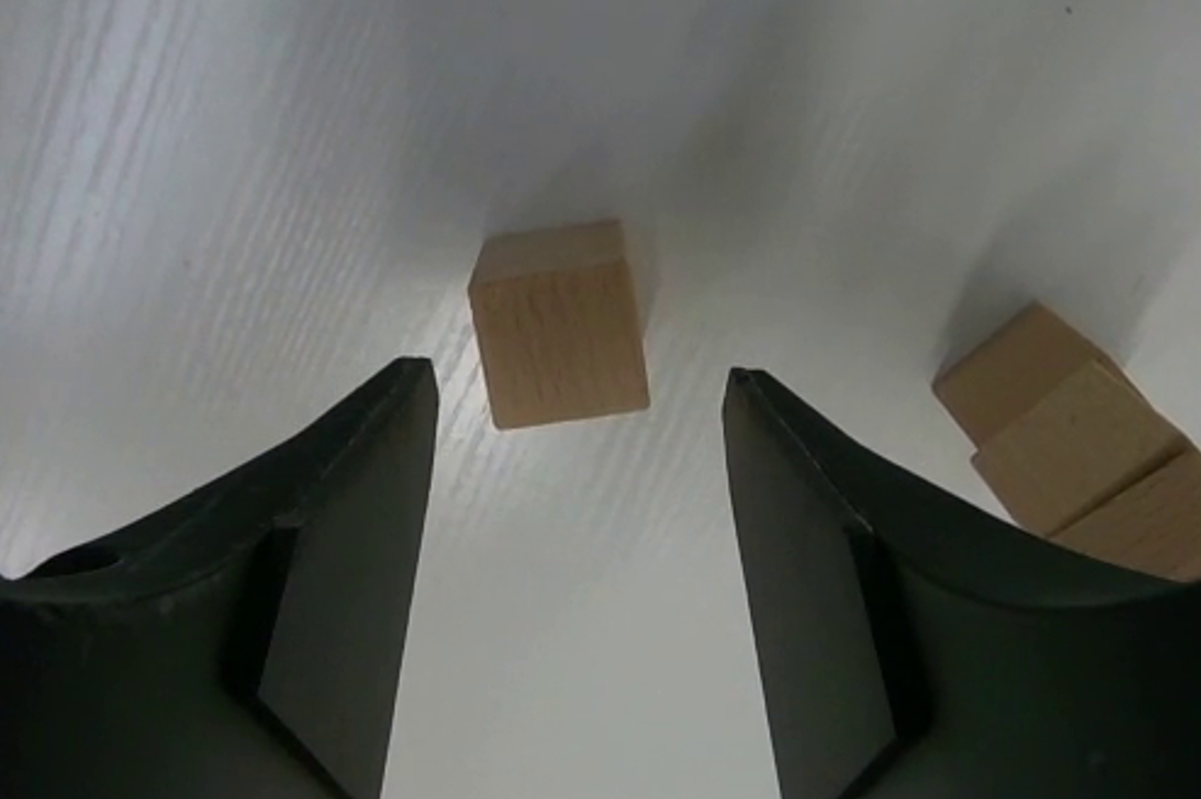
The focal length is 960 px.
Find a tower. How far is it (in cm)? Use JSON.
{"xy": [1082, 442], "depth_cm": 16.6}
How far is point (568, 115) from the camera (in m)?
0.191
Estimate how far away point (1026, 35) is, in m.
0.188
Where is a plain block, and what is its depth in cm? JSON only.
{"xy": [561, 325], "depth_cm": 17.4}
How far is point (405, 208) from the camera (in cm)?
19.7
